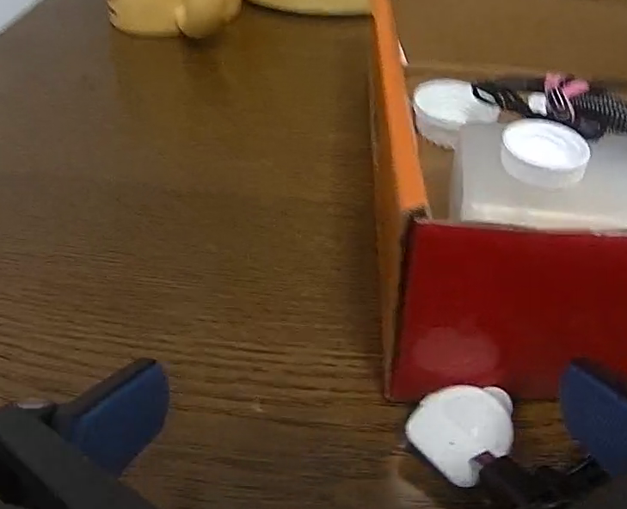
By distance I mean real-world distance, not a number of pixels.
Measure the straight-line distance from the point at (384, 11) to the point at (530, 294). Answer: 13.6 centimetres
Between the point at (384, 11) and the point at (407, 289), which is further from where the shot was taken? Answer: The point at (384, 11)
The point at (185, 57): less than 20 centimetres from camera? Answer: No
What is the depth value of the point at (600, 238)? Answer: 13.7 centimetres
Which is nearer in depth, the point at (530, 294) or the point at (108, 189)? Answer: The point at (530, 294)
